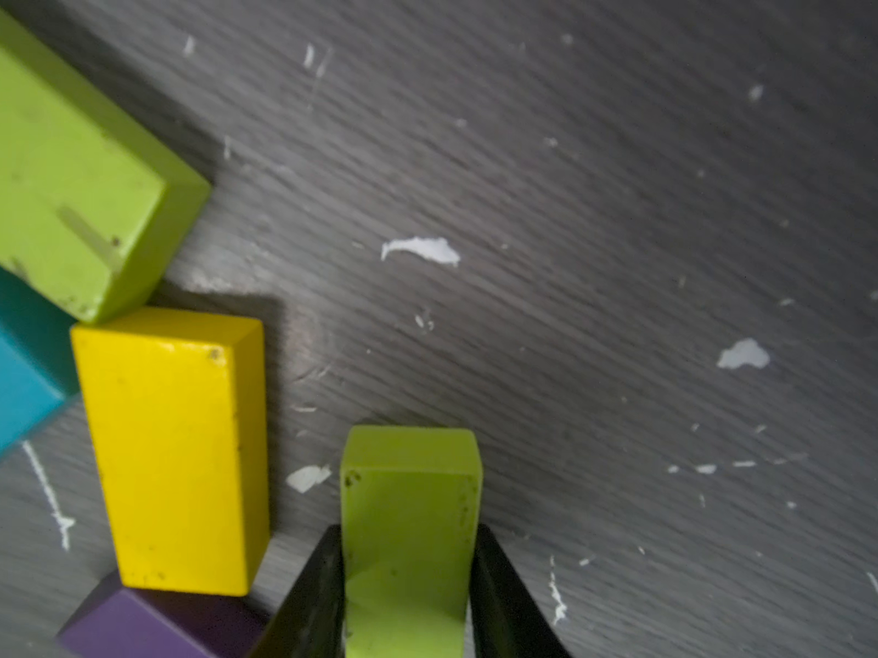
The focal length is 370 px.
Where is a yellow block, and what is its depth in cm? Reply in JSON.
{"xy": [171, 368], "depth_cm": 6.8}
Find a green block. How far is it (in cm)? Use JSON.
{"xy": [412, 474], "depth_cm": 7.6}
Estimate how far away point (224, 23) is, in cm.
6.4
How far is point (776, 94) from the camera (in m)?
0.065
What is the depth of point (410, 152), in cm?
7.0
